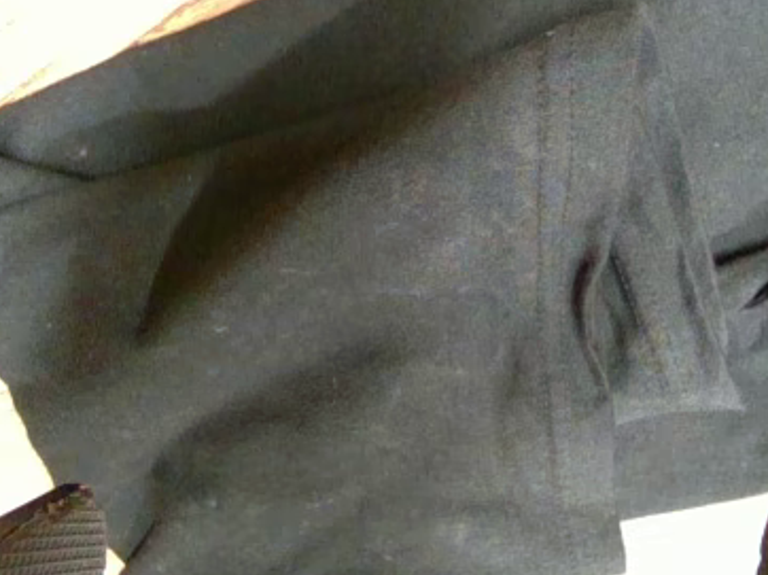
The distance from the fingertips to the dark cloth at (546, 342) is 0.114 m.
